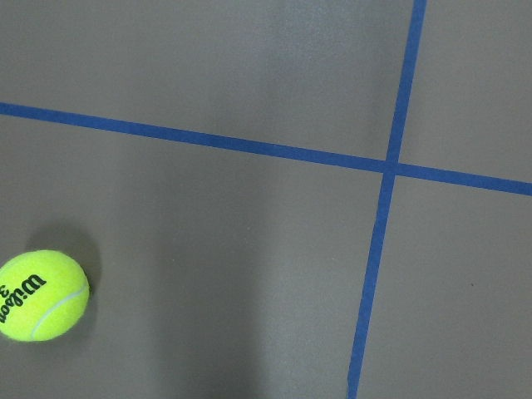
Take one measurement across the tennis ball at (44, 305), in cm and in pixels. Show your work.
Real size: about 6.6 cm
Edge pixels: (44, 250), (44, 340)
Size in pixels = 340 - 250 = 90 px
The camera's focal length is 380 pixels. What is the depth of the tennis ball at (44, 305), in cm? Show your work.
Distance = focal length * real size / size in pixels = 380 * 6.6 / 90 = 27.9 cm
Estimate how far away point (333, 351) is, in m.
0.324
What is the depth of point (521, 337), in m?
0.316
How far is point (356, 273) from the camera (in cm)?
32.0
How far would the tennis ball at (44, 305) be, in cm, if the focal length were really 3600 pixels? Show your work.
Distance = focal length * real size / size in pixels = 3600 * 6.6 / 90 = 264.0 cm
